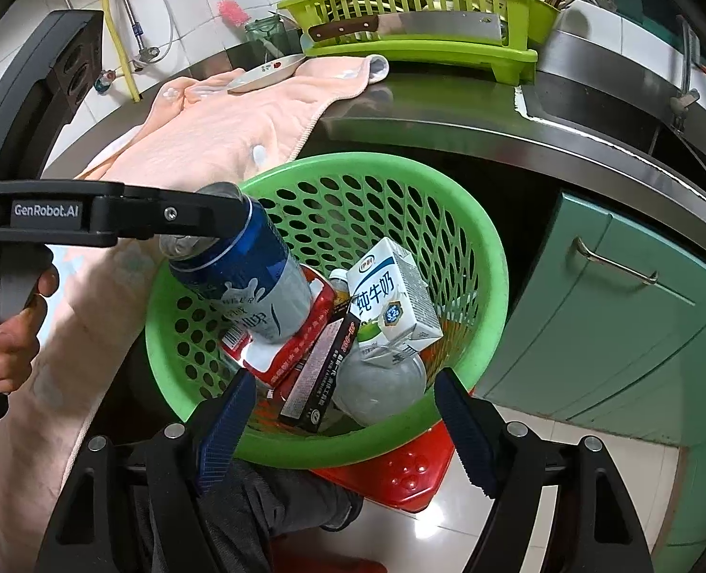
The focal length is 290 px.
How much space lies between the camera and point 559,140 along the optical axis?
20.3 centimetres

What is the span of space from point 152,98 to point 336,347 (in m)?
0.771

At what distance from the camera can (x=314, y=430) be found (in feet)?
0.689

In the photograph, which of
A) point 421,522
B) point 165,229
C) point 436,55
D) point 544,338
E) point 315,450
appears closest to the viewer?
point 165,229

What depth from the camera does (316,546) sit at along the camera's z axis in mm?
574

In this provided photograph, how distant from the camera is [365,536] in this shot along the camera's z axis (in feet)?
1.906

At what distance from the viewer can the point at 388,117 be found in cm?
26.1

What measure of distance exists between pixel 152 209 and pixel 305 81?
14.96 inches

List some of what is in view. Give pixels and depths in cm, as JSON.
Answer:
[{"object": "dark box", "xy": [320, 376], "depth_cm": 22.5}, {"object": "plastic bottle", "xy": [382, 385], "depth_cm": 23.7}, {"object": "can", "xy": [248, 272], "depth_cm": 15.2}, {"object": "white milk carton", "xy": [391, 296], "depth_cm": 24.8}, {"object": "basket", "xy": [482, 239], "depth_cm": 18.4}, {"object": "red package", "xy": [296, 348], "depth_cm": 23.4}]

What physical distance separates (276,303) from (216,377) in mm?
91

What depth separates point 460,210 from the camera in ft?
0.685

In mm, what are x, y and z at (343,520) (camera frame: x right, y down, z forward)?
(-12, 433, 415)

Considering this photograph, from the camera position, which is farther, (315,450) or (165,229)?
(315,450)

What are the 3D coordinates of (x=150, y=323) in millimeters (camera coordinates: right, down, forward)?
(-150, 27, 179)

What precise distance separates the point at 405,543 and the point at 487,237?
814mm

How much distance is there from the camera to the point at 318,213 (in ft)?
1.031

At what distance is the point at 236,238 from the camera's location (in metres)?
0.134

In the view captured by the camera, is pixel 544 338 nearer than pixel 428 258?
No
